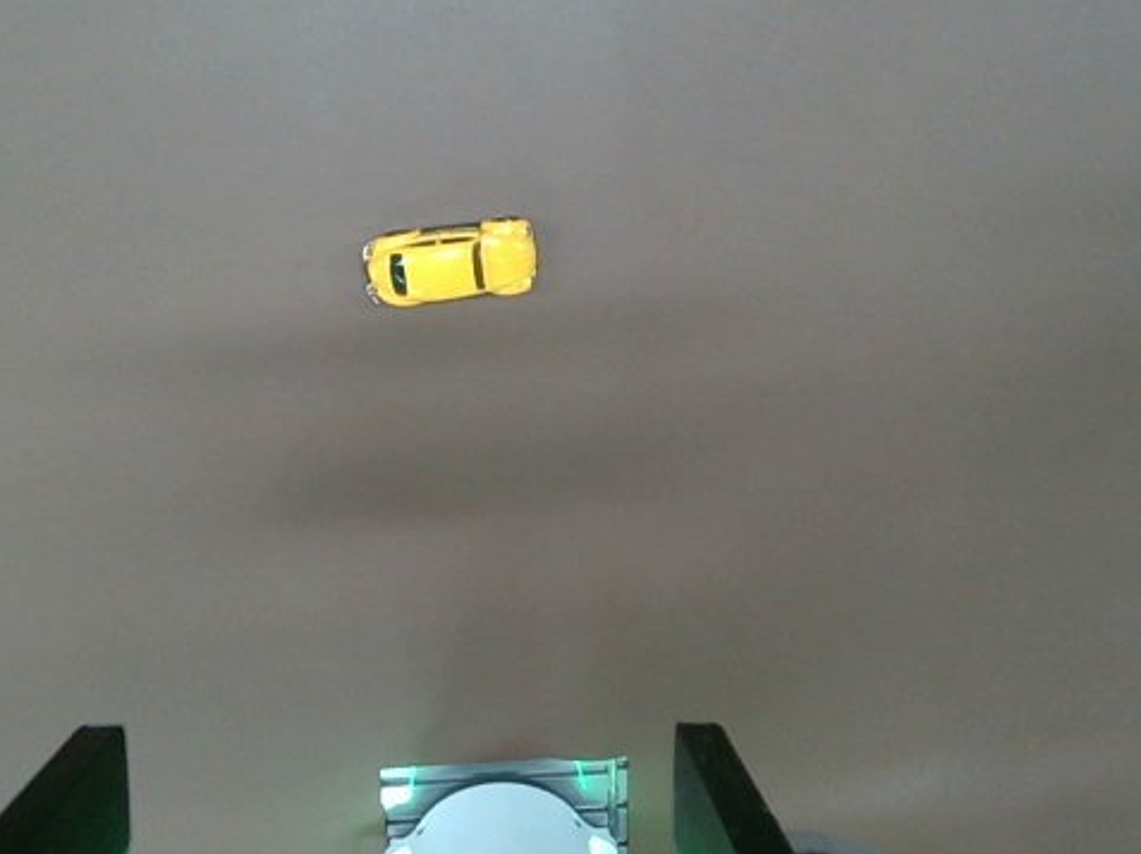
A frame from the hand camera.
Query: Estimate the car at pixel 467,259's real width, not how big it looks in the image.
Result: Width-wise, the car at pixel 467,259 comes in at 4.5 cm.
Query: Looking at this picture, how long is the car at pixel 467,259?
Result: Taking its longest dimension, the car at pixel 467,259 measures about 10.7 cm.
